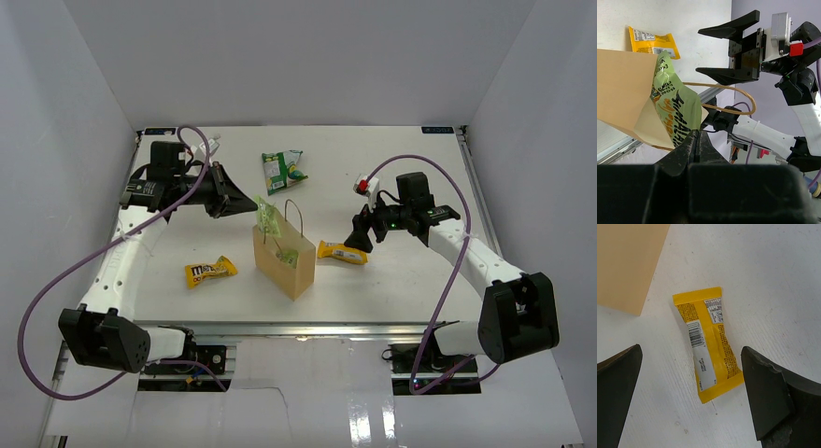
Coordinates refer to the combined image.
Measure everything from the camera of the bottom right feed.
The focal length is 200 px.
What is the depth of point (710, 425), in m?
0.260
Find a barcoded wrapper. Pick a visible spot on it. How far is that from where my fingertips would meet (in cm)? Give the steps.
Where the fingertips would meet: pixel (691, 351), depth ≈ 14.9 cm
Barcoded wrapper: pixel (708, 345), depth ≈ 23.9 cm
Forward = object depth - fingertip depth = 23.9 - 14.9 = 9.0 cm
Right of the fingertips ≈ 1.7 cm
Down from the fingertips ≈ 0.3 cm
Straight-line distance = √(forward² + right² + down²) = √(9.0² + 1.7² + 0.3²) = 9.2 cm
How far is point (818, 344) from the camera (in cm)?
24.3
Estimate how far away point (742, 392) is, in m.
0.256
